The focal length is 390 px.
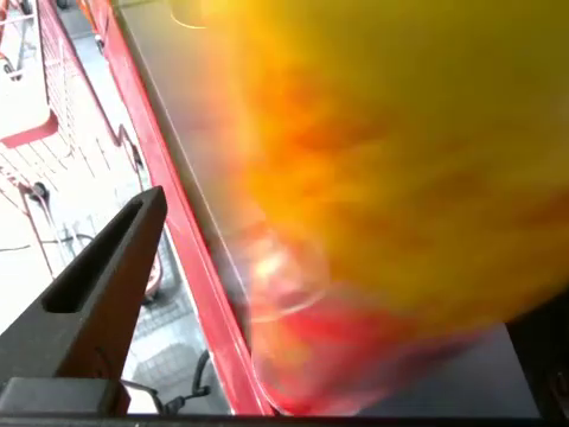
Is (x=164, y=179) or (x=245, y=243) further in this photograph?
(x=164, y=179)

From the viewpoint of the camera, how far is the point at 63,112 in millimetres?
695

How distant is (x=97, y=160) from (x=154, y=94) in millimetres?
1279

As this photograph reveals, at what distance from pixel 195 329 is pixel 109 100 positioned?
1.070 m

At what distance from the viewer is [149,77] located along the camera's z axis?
340 millimetres

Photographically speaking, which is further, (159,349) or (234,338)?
(159,349)

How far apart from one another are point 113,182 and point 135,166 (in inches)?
3.98

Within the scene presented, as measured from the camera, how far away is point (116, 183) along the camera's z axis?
1.422m

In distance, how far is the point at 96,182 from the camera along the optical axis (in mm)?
1434

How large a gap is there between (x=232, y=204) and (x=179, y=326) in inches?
40.76

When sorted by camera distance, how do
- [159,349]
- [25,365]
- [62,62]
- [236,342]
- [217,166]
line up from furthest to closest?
[159,349] → [62,62] → [217,166] → [236,342] → [25,365]

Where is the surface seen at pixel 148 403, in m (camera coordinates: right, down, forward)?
(-0.302, 0.425, 0.867)

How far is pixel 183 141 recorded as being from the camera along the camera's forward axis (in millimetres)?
297

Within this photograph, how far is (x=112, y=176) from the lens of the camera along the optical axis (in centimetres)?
143.7

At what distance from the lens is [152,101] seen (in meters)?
0.325

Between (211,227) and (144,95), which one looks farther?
(144,95)

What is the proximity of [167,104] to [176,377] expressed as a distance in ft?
3.181

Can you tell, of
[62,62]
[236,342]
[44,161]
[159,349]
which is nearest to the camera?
[236,342]

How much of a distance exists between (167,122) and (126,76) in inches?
3.36

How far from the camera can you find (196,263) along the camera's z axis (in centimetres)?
25.2

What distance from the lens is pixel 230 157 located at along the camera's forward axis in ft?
0.948

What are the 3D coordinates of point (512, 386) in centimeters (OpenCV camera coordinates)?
(11.8, 9.0, 20.2)

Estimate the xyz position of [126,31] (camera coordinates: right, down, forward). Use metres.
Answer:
(-0.153, -0.176, 0.375)
